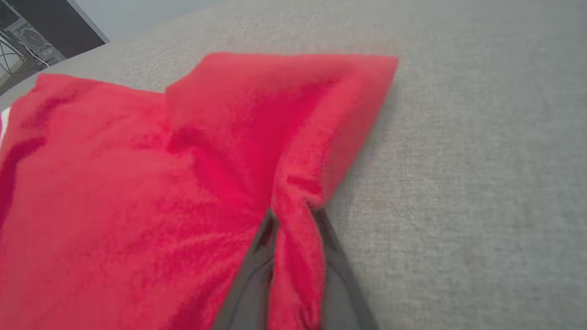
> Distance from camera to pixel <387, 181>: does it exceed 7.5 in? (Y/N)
N
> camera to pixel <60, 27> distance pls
99.6 cm
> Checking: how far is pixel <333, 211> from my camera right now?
10.3 cm
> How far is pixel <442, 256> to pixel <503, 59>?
9.6 cm
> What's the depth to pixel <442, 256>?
8.3 cm
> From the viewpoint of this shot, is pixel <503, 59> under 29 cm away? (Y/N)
Y
